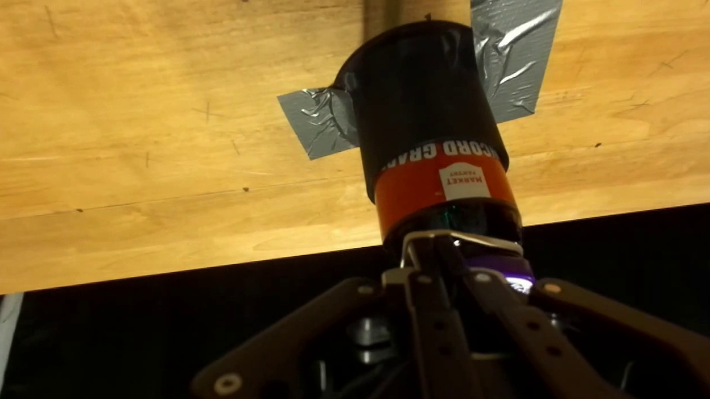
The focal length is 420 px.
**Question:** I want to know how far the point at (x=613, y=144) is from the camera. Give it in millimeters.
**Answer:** Around 354 mm.

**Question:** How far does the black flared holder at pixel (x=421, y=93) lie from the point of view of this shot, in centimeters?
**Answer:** It's 21.3 cm away.

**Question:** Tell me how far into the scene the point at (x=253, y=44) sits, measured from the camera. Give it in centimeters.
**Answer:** The depth is 21.9 cm.

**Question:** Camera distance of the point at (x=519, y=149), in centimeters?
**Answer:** About 34.3 cm.

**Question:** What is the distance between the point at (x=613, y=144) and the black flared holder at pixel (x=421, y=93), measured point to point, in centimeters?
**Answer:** ~23.2 cm

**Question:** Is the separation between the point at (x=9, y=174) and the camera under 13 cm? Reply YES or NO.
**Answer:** NO.

